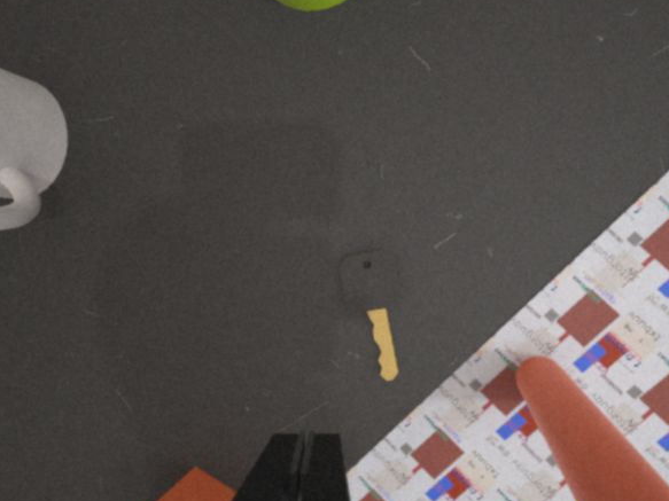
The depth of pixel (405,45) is 182 millimetres.
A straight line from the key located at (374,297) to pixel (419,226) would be 38 millimetres long.
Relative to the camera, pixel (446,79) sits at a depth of 177 millimetres.
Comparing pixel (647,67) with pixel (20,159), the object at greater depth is pixel (20,159).
